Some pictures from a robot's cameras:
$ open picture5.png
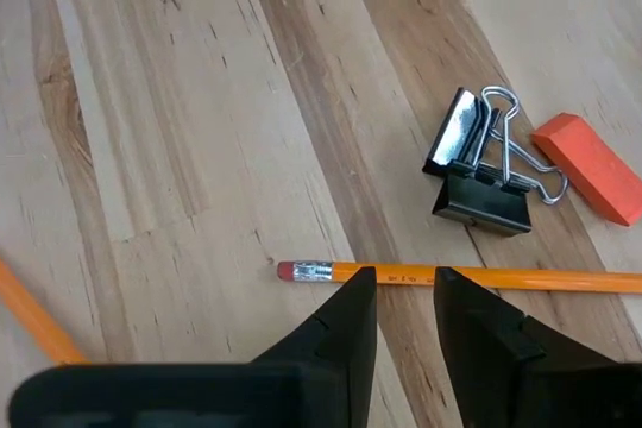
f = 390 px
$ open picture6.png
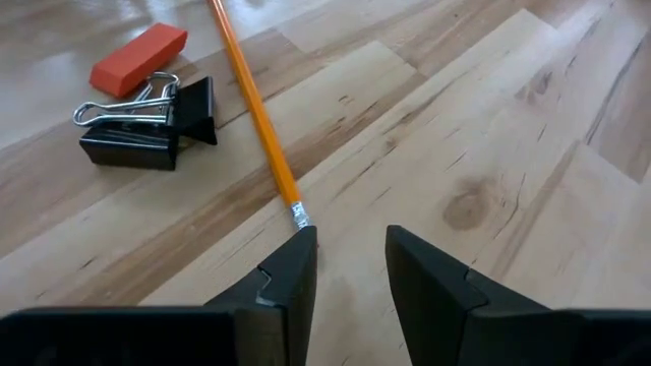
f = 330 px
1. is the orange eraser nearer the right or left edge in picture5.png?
right
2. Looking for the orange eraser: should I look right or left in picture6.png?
left
